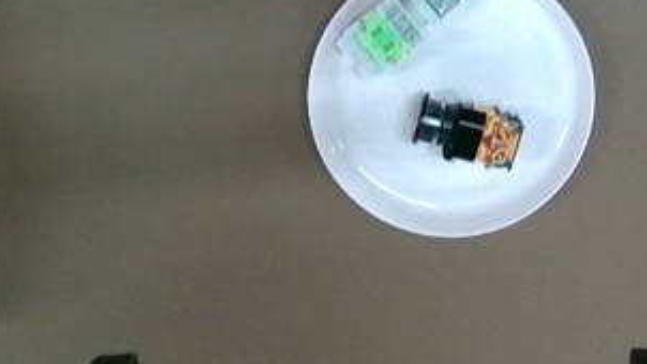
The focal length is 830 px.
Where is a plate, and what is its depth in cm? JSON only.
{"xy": [508, 50], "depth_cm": 54.4}
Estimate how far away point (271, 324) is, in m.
0.584
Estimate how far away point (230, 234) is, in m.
0.572
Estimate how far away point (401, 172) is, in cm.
55.9
